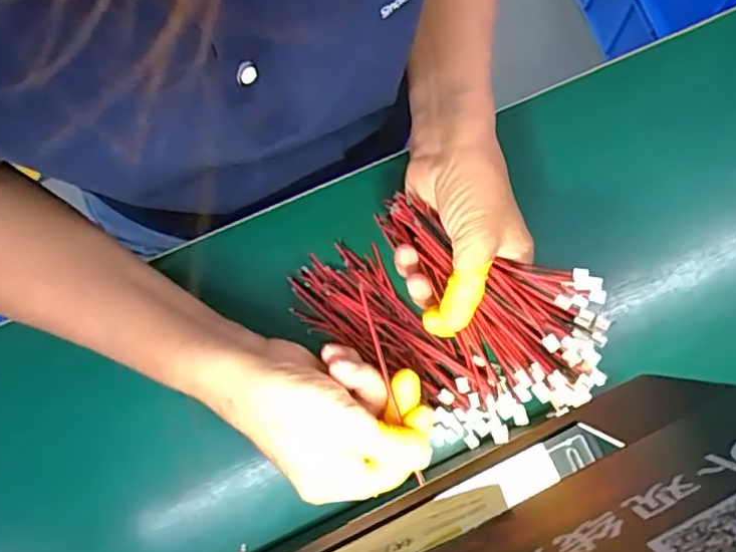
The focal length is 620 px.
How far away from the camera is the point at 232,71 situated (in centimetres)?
29.8

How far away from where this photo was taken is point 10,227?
353 mm

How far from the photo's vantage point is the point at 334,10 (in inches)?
11.48

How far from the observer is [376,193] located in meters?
0.406

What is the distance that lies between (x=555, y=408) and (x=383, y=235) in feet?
0.514

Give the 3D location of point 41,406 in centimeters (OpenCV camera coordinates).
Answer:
(-20.2, 8.3, 42.4)

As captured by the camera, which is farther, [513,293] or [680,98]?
[680,98]

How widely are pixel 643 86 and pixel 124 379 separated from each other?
15.30 inches

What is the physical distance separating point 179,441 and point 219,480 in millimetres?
34

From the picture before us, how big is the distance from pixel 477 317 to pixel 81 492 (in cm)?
26.7

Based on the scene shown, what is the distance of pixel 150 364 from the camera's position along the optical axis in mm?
327

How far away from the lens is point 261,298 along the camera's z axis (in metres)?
0.404

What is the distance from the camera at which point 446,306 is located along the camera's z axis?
0.329 m

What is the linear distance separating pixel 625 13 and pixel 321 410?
0.989 metres

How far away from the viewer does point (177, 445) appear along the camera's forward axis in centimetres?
40.0

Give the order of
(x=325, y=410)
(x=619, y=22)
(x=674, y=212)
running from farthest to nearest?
(x=619, y=22) > (x=674, y=212) > (x=325, y=410)

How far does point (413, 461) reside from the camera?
0.322 meters

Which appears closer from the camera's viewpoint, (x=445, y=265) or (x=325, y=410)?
(x=325, y=410)

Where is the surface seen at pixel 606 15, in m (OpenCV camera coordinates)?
(0.442, -0.483, 1.105)

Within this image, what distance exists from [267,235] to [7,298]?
14.0 centimetres

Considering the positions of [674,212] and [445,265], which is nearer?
[445,265]

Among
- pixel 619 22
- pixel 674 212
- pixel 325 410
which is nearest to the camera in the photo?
pixel 325 410

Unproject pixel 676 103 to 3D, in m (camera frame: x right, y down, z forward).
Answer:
(0.210, -0.118, 0.400)
